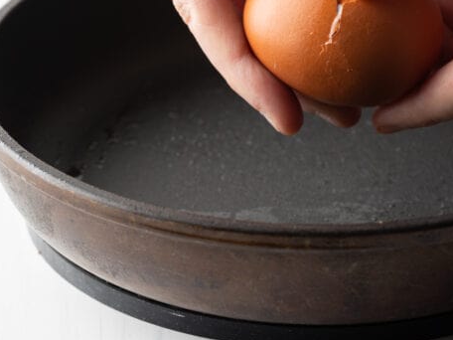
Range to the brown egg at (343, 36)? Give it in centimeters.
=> around 44.8 centimetres
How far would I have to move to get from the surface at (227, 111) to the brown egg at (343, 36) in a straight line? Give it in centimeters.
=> around 10.2 centimetres
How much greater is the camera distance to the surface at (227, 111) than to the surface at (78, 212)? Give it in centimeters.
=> around 12.3 centimetres
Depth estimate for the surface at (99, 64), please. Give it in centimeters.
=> around 56.6 centimetres
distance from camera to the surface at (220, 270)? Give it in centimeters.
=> around 41.1 centimetres
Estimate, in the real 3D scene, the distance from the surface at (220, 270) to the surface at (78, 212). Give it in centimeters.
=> around 3.8 centimetres
